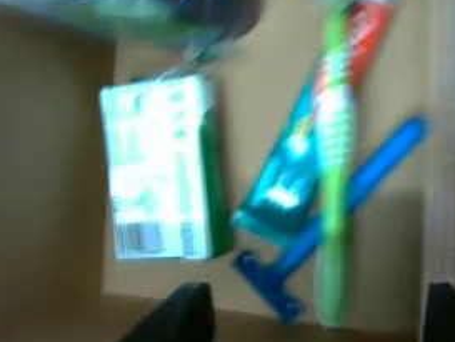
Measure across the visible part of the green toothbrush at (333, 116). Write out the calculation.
True size ≈ 1.7 cm
Edge pixels: (313, 115), (353, 117)
Apparent size = √((353 - 313)² + (117 - 115)²) = 40 px
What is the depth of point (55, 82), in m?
0.253
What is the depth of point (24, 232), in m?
0.239
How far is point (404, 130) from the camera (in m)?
0.248
